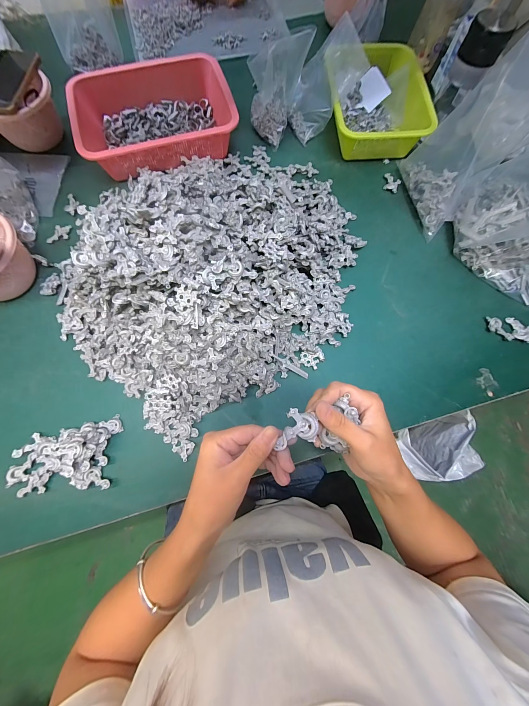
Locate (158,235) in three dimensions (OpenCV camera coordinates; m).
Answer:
(-0.140, -0.155, 0.346)

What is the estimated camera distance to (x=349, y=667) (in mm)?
169

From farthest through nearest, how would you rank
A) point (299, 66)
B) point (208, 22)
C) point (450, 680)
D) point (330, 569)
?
point (208, 22) > point (299, 66) > point (330, 569) > point (450, 680)

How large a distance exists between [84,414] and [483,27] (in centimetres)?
93.3

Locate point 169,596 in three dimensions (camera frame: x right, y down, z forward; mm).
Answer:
(-88, 226, 243)

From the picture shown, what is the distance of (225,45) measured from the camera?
68.2 cm

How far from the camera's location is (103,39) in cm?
58.5

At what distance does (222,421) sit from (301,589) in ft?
0.790

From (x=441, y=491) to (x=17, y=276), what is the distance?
147.4 centimetres

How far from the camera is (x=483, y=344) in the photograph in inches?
17.92

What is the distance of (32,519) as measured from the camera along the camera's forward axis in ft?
1.223

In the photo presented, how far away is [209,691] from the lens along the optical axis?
161 mm

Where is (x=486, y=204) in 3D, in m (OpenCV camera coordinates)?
(0.417, -0.279, 0.491)

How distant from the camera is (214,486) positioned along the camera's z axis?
217 millimetres

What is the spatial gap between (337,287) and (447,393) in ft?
0.838

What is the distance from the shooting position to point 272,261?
1.278 ft

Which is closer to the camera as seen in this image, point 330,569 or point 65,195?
point 330,569

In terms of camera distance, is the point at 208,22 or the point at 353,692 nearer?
the point at 353,692

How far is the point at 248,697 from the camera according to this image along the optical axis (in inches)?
6.29

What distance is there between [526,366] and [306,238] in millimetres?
434

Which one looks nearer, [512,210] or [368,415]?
[368,415]

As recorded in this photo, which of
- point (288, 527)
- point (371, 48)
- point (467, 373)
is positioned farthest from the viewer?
point (371, 48)

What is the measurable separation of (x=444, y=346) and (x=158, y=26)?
41.10 inches
